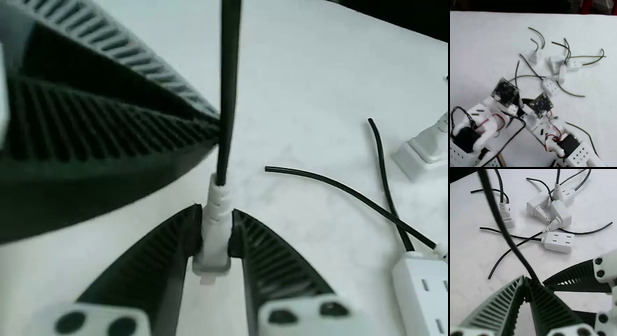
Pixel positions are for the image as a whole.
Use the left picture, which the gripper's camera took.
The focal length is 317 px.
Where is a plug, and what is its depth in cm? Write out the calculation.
Pixel: (212, 245)
Opposite edges: (201, 221), (232, 226)
Size in the image = √((232 - 201)² + (226 - 221)²) = 31 px
True size ≈ 1.2 cm
Distance = focal length × true size / size in the image = 317 × 1.2 / 31 = 12.3 cm
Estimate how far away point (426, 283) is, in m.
0.182
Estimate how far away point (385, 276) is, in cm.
20.6
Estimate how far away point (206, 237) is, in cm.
12.3
